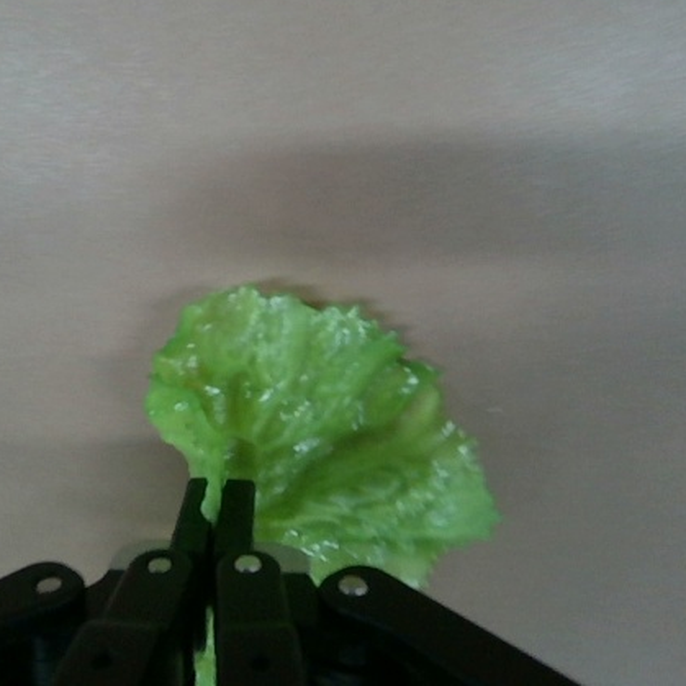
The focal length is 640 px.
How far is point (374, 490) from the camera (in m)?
0.16
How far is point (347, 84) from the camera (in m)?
0.16
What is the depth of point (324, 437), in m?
0.16
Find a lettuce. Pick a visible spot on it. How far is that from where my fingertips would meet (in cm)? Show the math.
Where the fingertips would meet: pixel (219, 540), depth ~ 16.4 cm
Lettuce: pixel (280, 392), depth ~ 15.9 cm
Forward = object depth - fingertip depth = 15.9 - 16.4 = -0.5 cm
Right of the fingertips ~ 1.6 cm
Down from the fingertips ~ -3.9 cm
Total distance = sqrt(forward**2 + right**2 + down**2) = sqrt((-0.5)**2 + 1.6**2 + (-3.9)**2) = 4.2 cm
